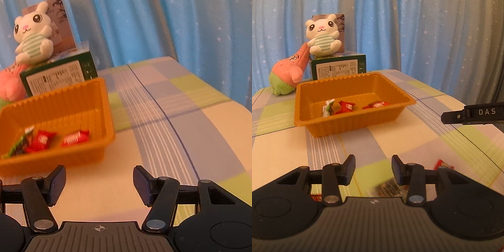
### Going by depth from the camera, is the point at (157,99) the nearer one relative to the point at (174,10)?
yes

### For the point at (156,156) and the point at (189,90), which is farther from the camera?
the point at (189,90)

### Quick one: depth of the tray near (48,110)? Round it.
43 cm

### From this vantage point, how far off is the point at (128,84)? Round it.
55 cm

### Is the point at (123,97) farther from the camera than the point at (181,176), or is it the other way around?
the point at (123,97)

### What distance is there between the point at (189,90) and the tray near (48,110)? Round it.
34 cm

